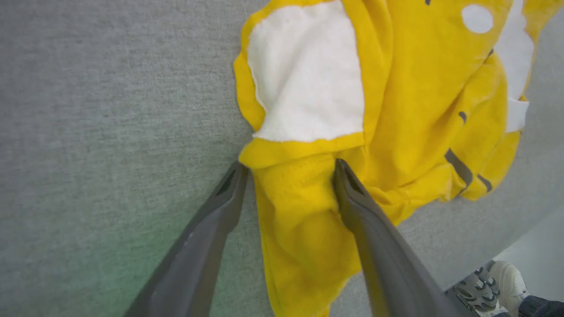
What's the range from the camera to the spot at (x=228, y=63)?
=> about 10.3 centimetres
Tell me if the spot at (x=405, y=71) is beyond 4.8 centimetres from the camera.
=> yep
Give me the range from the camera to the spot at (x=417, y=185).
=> about 12.4 centimetres
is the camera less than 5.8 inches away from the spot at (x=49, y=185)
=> yep
